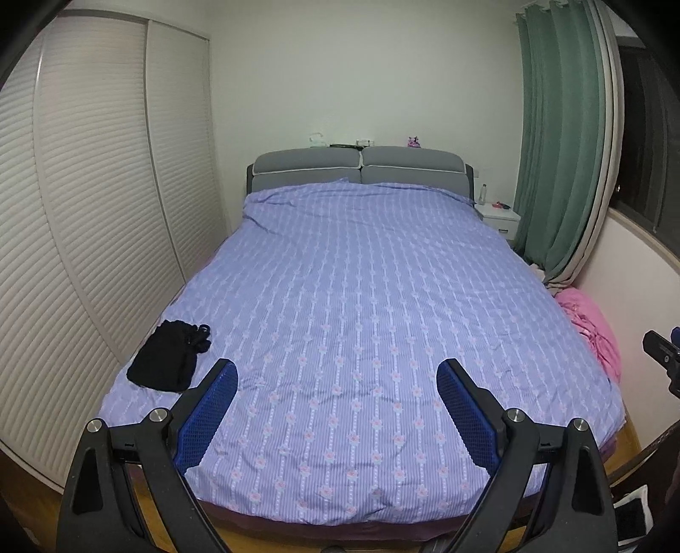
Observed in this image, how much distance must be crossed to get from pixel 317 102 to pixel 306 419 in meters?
2.306

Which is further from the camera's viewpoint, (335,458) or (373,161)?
(373,161)

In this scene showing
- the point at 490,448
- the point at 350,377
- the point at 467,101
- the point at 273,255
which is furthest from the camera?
the point at 467,101

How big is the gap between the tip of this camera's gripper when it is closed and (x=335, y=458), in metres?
0.499

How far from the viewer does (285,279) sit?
103.4 cm

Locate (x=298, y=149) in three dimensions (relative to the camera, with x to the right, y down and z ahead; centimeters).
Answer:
(-32.4, -117.6, 192.7)

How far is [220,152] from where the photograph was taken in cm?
212.0

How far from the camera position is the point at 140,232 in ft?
4.311

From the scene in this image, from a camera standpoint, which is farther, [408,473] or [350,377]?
[350,377]

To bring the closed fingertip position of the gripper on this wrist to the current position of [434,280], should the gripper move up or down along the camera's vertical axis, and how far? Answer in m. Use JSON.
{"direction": "up", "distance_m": 0.080}

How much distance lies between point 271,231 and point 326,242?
1.226ft

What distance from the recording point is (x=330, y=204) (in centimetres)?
162.1

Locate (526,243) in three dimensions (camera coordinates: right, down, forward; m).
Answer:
(1.659, -0.424, 1.833)

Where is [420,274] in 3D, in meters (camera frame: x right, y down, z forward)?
(0.338, -0.069, 1.028)

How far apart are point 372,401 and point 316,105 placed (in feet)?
7.424

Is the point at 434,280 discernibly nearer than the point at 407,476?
No

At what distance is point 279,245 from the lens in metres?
1.284

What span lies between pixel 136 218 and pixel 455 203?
7.259 feet

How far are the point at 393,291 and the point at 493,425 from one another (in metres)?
0.886

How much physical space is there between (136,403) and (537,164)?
2805 millimetres

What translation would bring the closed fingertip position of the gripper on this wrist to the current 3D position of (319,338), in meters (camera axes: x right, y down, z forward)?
(-0.054, 0.106, 0.643)

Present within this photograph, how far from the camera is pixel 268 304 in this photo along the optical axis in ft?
2.986

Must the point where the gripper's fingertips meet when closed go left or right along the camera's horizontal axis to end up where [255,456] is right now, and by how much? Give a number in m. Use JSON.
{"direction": "left", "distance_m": 0.189}

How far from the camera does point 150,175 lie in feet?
4.334

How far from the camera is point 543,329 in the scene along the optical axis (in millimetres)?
732

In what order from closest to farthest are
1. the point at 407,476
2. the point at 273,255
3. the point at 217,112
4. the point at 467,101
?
1. the point at 407,476
2. the point at 273,255
3. the point at 467,101
4. the point at 217,112

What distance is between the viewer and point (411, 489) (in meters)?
0.428
